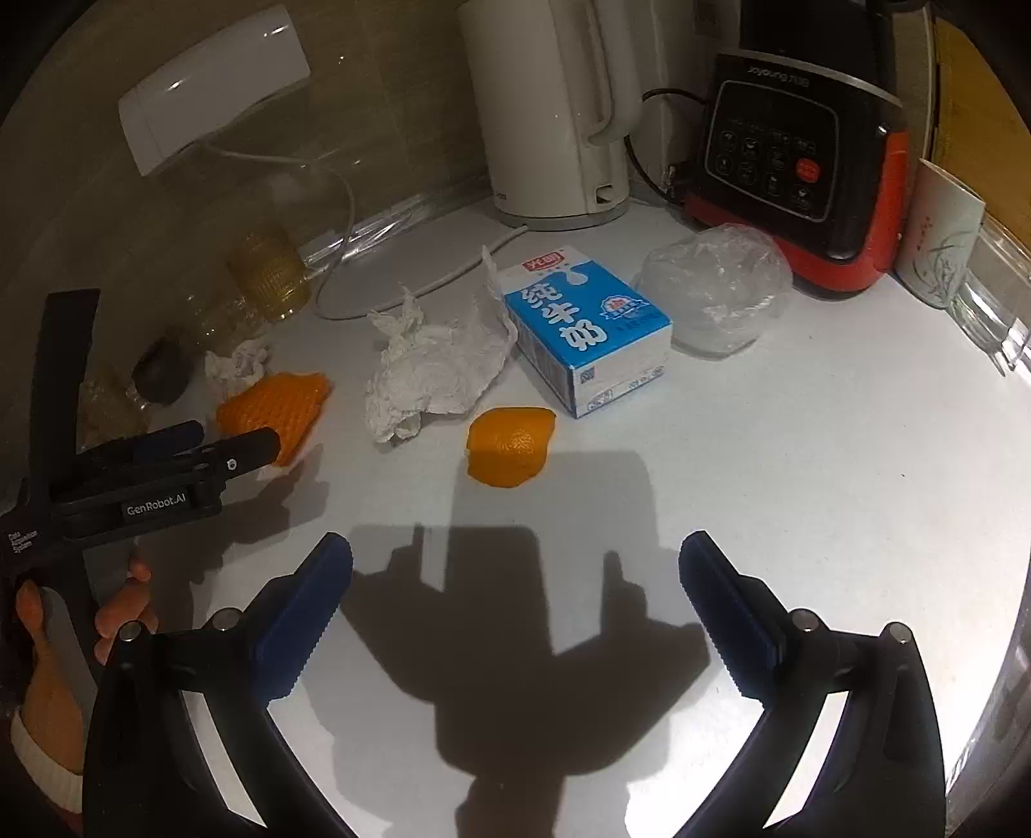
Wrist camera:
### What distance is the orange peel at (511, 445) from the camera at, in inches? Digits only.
7.6

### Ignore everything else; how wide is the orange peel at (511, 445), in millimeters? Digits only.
41

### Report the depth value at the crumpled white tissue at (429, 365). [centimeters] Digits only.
21.7

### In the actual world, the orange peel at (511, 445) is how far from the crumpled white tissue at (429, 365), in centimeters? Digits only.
6.7

